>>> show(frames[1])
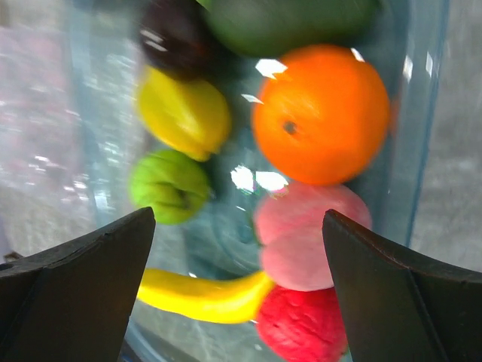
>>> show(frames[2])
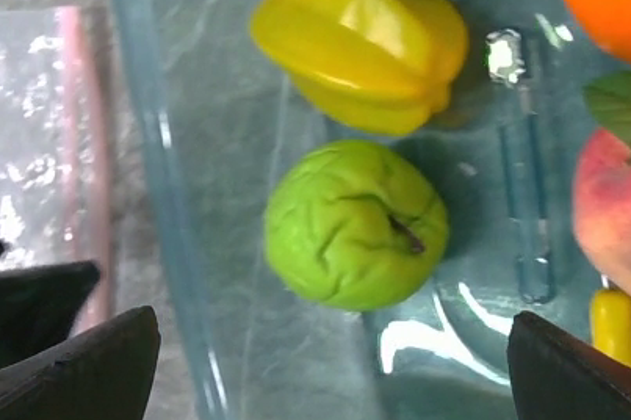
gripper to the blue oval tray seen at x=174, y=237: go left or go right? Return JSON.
{"answer": "left"}
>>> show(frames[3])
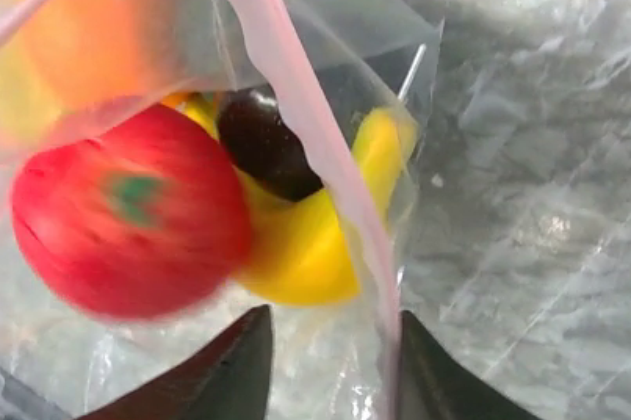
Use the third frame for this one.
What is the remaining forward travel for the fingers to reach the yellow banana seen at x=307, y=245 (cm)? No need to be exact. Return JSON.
{"answer_cm": 4}
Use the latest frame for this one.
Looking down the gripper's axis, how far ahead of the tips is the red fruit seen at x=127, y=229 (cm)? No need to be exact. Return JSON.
{"answer_cm": 3}
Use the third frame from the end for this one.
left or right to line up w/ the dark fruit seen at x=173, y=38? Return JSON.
{"answer": "left"}
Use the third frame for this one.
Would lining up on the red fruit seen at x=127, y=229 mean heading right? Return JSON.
{"answer": false}
